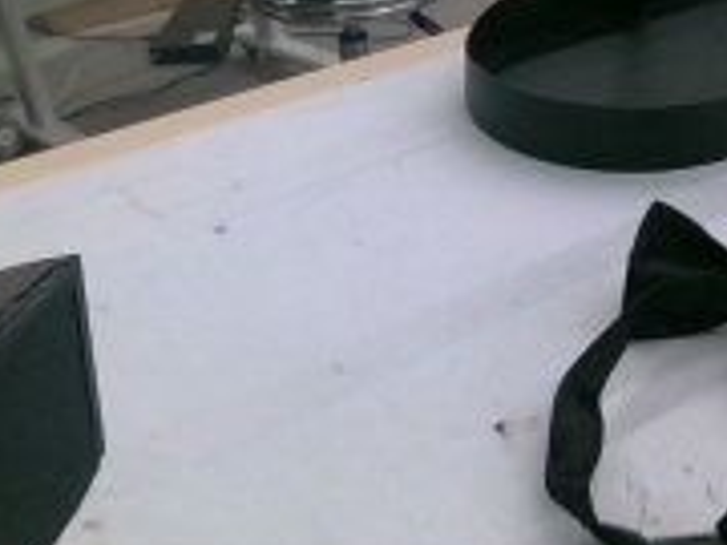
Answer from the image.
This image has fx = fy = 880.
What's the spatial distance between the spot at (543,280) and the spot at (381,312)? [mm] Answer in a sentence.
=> The direct distance between the spot at (543,280) and the spot at (381,312) works out to 58 millimetres.
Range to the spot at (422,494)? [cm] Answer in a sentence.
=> Along the camera's viewing axis, the spot at (422,494) is 23.7 centimetres out.
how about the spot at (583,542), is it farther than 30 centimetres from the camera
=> no
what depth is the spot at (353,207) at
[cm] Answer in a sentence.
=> The spot at (353,207) appears at a camera distance of 36.1 centimetres.
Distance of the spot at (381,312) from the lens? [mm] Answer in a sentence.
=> In camera coordinates, the spot at (381,312) has a depth of 302 millimetres.
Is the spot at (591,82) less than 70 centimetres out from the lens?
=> yes
